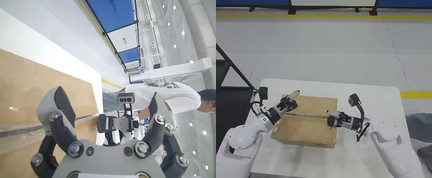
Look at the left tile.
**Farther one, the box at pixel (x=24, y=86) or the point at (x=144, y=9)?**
point at (x=144, y=9)

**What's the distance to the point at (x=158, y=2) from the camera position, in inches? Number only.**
203.8

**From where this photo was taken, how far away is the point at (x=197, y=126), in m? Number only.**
4.509

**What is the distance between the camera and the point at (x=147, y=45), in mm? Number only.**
5559

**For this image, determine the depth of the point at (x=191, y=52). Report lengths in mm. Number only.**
4298

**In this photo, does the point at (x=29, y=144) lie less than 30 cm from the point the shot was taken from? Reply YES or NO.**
YES

